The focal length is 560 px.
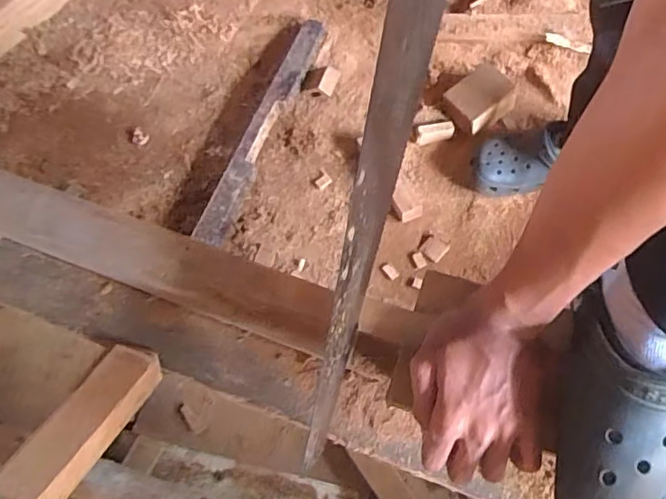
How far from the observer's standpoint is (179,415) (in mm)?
906

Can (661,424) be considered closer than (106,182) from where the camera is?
Yes

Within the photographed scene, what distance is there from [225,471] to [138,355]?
0.355 metres

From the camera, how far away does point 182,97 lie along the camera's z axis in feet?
3.904

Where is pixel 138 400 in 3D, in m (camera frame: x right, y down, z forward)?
(-0.188, 0.150, 0.595)

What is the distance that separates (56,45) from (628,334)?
127.7 centimetres

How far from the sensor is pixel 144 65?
1.219m

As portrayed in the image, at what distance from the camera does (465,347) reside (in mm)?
394

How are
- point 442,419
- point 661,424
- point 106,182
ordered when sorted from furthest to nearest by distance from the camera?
point 106,182 → point 442,419 → point 661,424

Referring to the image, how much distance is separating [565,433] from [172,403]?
66.8cm

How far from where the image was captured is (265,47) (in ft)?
3.875

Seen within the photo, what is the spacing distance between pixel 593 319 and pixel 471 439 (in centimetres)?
11.9

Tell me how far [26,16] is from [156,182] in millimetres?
501

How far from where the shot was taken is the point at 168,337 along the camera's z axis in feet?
2.099

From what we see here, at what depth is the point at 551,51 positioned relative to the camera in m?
1.038

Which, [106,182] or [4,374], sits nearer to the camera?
[4,374]

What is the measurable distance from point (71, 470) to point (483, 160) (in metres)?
0.736

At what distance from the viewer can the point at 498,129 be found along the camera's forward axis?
1.033 metres

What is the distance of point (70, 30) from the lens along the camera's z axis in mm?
1271

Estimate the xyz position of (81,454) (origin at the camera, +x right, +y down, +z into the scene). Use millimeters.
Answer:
(-217, 182, 539)

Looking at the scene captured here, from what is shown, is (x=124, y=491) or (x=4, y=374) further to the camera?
(x=4, y=374)

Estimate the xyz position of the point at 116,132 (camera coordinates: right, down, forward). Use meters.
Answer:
(-0.404, -0.224, 1.153)

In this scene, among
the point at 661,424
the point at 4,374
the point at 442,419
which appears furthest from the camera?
the point at 4,374
